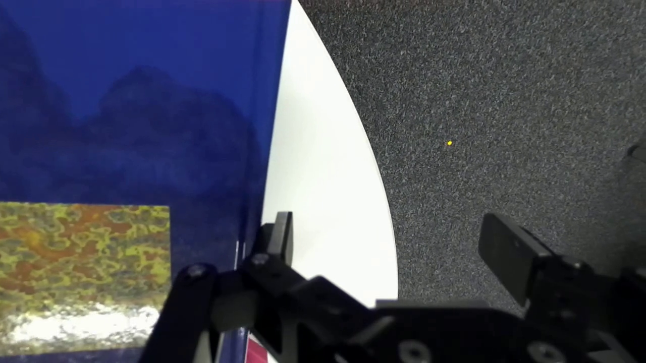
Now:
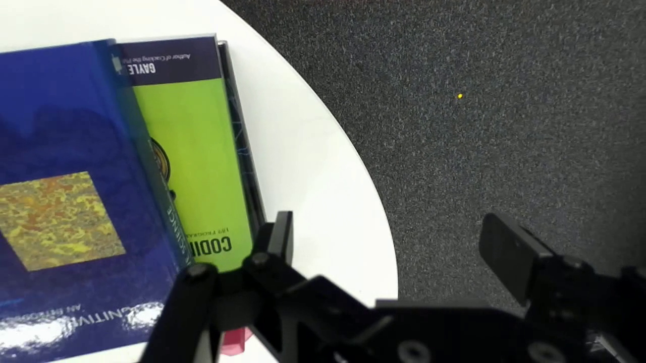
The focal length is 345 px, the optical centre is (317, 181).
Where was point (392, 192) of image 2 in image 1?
hidden
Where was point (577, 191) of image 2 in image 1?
hidden
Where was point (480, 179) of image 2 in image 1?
[448, 229]
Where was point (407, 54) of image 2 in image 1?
[409, 88]
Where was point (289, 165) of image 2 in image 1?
[300, 210]
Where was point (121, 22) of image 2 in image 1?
out of view
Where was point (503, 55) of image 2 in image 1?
[498, 112]
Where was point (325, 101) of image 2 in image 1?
hidden
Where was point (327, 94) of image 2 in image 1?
hidden
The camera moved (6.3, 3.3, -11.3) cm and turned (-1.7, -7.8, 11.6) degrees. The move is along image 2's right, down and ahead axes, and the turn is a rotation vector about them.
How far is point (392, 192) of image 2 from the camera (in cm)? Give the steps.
In image 1: hidden, so can't triangulate
Depth ≈ 135.2 cm
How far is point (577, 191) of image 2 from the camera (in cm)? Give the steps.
In image 1: hidden, so can't triangulate
Depth ≈ 153.9 cm
